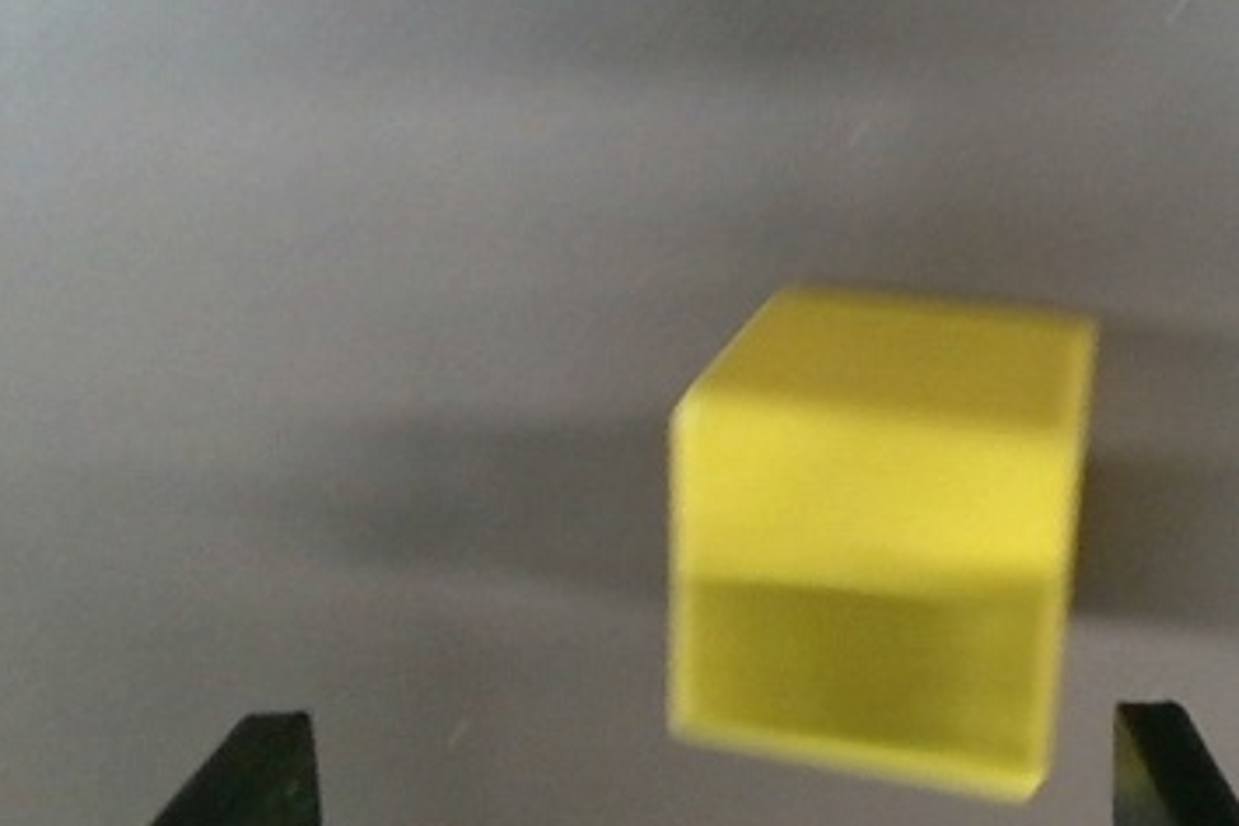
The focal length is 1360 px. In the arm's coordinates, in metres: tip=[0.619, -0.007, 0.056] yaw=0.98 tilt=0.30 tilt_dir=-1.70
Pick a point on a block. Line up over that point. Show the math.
Block: pixel (880, 547)
Going straight down, the gripper lands at: (760, 653)
Gap right in the image ≈ 0.016 m
Gap up in the image ≈ 0.018 m
Image right, in the arm's axes = (cos(yaw), sin(yaw)) = (cos(0.98), sin(0.98)) = (0.557, 0.830)
Image up, in the arm's axes = (-sin(yaw), cos(yaw)) = (-0.830, 0.557)
Move = gap right * image right + gap up * image up = 0.016 * (0.557, 0.830) + 0.018 * (-0.830, 0.557) = (-0.006, 0.023) m
New position = tip + move = (0.619, -0.007) + (-0.006, 0.023) = (0.613, 0.016) m
Distance to move = sqrt((-0.006)^2 + 0.023^2) = 0.024 m
Lined up before the move (within 0.02 m)? 0.024 >= 0.02, so no
